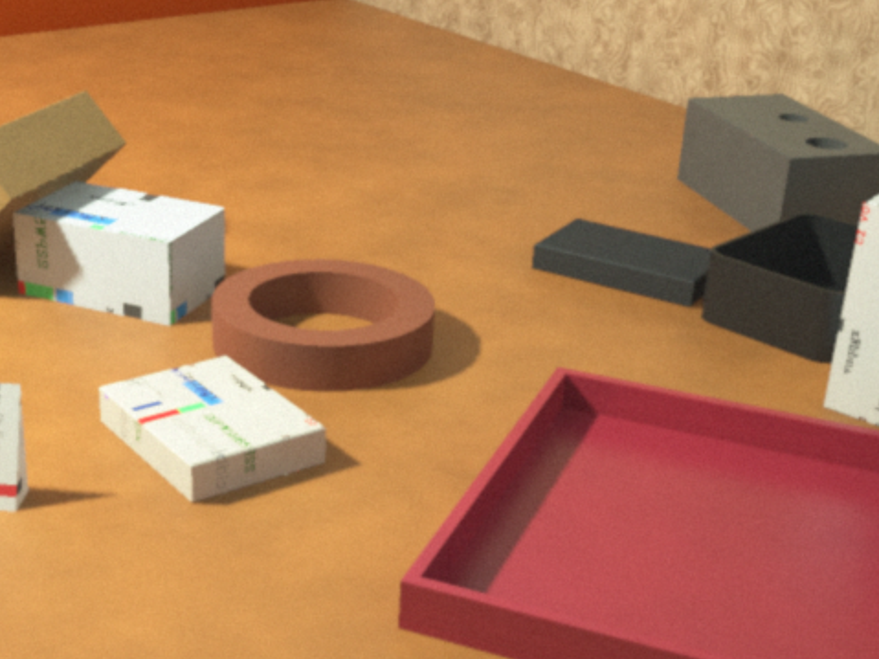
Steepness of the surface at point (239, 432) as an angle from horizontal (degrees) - 0 deg
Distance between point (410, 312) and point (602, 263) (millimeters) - 151 millimetres
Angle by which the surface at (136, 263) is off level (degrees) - 90 deg
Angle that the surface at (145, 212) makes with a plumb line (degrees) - 90 deg
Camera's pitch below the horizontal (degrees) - 24 deg
